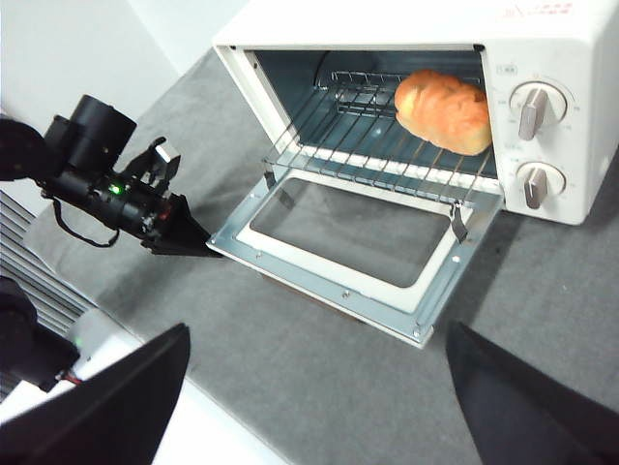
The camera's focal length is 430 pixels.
From this vantage point, how far off is pixel (243, 125)? Round it. Answer in a sentence.

The camera sees pixel (243, 125) at a depth of 74 cm.

What depth would a depth sensor at the camera report for pixel (443, 106)? Round it. Answer in a sentence.

The estimated depth of pixel (443, 106) from the camera is 38 cm.

What distance is pixel (116, 247) from the camera at? Round it. Answer in a sentence.

Pixel (116, 247) appears at a camera distance of 66 cm.

which one is more distant pixel (242, 378) or pixel (99, 431)
Answer in a sentence.

Comparing pixel (99, 431) and pixel (242, 378), the more distant object is pixel (242, 378).

